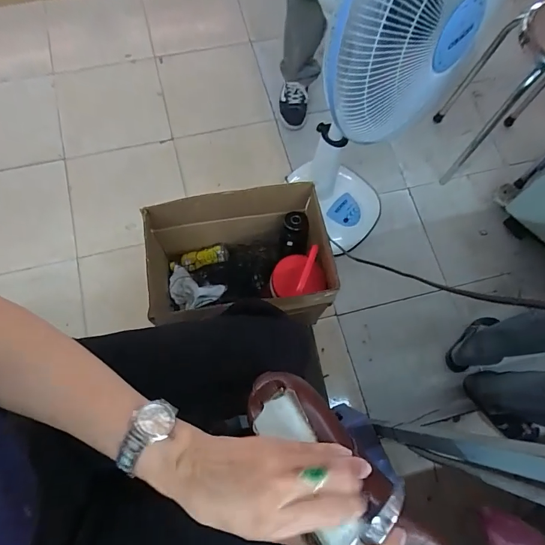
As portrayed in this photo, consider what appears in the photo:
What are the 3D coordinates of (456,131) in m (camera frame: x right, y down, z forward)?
(0.724, -0.553, 1.558)

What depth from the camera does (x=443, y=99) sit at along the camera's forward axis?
1.45 m

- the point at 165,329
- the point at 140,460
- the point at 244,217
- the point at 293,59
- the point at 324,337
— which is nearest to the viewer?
the point at 140,460

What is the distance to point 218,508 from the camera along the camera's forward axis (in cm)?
24.5

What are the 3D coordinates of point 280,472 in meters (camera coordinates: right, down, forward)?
(0.005, 0.134, 0.246)

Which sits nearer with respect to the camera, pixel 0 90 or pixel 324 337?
pixel 324 337

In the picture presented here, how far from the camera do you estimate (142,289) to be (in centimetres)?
125.6

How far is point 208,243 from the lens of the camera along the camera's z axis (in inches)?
47.54

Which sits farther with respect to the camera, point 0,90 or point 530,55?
point 0,90

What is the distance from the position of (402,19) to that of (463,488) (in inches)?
45.34

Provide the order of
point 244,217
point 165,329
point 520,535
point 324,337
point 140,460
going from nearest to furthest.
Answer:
1. point 140,460
2. point 165,329
3. point 520,535
4. point 244,217
5. point 324,337

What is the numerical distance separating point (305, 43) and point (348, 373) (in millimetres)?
1116

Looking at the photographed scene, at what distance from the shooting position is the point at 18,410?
0.28m

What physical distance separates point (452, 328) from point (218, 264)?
2.579ft

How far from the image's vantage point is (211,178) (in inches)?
57.37

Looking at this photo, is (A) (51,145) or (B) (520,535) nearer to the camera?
(B) (520,535)

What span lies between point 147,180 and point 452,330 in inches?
47.40

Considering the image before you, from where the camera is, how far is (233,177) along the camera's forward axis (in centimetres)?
146.1

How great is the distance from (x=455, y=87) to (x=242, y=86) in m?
0.80

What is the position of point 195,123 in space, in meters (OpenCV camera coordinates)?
(-0.303, -0.574, 1.522)

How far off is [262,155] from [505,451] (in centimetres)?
127.2

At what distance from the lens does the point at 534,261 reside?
134.3 centimetres

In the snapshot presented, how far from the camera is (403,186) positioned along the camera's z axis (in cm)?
144.6
